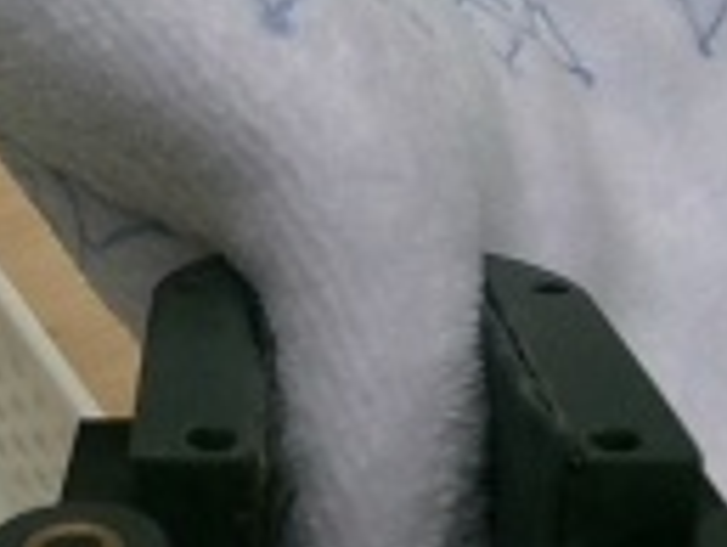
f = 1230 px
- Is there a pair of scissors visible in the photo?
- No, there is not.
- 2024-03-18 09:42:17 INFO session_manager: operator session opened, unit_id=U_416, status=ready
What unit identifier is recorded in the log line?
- The recorded unit identifier is U_416.
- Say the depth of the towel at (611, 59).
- 165 millimeters.
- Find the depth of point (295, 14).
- 94 millimeters.
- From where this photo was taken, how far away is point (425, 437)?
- 93 millimeters.
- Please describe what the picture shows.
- A pale, fuzzy cloth with blue markings is bunched between the two dark jaws of a gripper, with a light brown surface partly visible at the left.
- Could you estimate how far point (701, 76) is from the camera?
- 171 millimeters.
